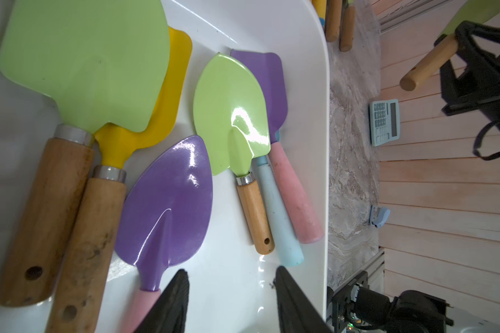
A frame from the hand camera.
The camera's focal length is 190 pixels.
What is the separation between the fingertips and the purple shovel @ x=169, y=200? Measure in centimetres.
7.5 centimetres
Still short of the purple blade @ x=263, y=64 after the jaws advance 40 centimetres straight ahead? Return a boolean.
false
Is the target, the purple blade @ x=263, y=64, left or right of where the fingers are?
right
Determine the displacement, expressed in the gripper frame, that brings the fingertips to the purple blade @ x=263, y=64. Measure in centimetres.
3.5 centimetres right / 9.3 centimetres up / 17.6 centimetres forward
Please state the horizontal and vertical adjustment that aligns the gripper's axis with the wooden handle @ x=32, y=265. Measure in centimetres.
9.8 centimetres left / 0.8 centimetres up
